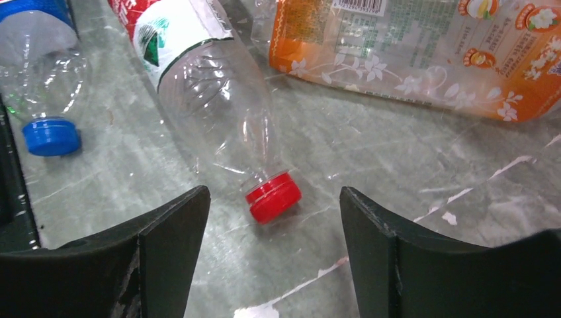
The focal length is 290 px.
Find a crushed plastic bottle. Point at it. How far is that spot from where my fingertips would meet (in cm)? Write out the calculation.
Where the fingertips would meet: at (274, 193), depth ≈ 14.9 cm
Crushed plastic bottle: at (205, 75), depth ≈ 16.3 cm
Ahead = object depth − fingertip depth = 16.3 − 14.9 = 1.4 cm
Right of the fingertips ≈ -4.0 cm
Down from the fingertips ≈ -6.5 cm
Distance = √(ahead² + right² + down²) = √(1.4² + (-4.0)² + (-6.5)²) = 7.8 cm
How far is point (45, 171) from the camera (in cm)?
22.2
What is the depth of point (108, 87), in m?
0.233
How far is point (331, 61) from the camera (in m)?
0.187
